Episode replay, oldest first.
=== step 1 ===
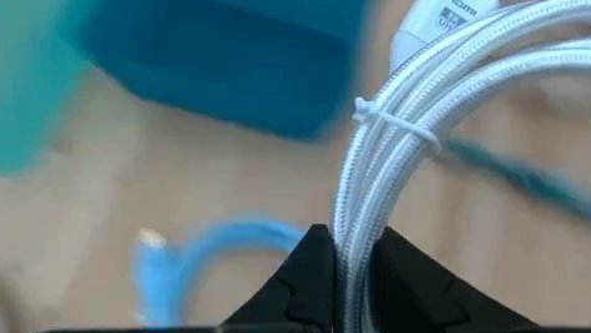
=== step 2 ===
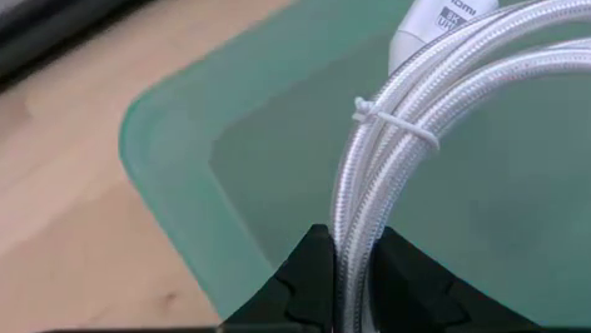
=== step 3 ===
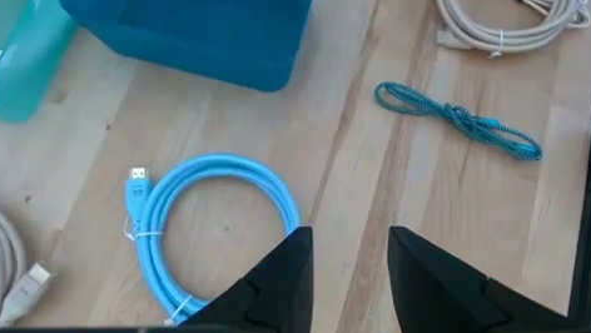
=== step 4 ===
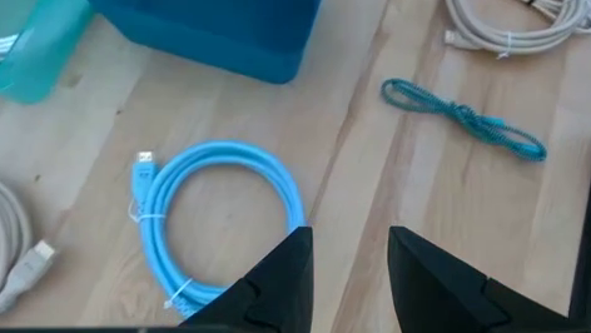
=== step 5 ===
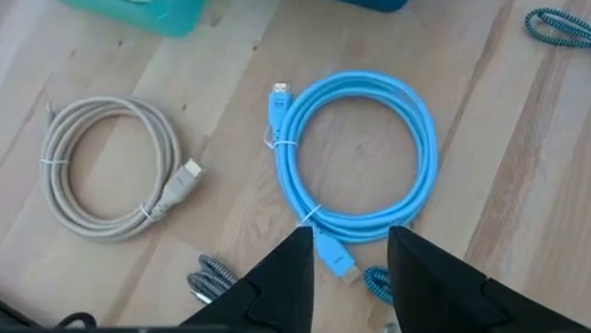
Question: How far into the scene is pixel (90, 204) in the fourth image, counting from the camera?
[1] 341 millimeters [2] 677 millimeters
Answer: [1]

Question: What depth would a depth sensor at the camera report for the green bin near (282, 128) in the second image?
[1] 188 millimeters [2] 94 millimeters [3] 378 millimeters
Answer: [1]

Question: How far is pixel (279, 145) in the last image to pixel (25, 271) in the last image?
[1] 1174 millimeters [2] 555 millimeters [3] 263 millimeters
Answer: [3]

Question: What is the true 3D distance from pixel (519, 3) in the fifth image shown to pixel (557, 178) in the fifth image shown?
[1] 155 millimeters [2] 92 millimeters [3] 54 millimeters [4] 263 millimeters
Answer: [1]

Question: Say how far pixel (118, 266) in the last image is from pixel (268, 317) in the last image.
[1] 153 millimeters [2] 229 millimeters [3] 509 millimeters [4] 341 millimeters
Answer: [4]

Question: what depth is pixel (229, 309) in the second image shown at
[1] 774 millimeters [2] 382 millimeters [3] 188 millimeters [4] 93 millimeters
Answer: [3]

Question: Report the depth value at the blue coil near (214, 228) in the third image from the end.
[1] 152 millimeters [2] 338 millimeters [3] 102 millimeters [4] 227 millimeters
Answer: [2]

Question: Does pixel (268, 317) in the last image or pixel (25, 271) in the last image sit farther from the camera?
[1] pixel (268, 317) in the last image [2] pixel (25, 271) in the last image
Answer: [2]

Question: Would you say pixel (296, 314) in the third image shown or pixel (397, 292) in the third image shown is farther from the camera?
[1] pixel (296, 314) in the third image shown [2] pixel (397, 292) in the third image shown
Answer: [2]

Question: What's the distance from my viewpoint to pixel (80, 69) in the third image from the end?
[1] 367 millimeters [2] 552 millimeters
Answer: [1]

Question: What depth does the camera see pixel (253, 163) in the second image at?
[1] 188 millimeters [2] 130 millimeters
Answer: [1]

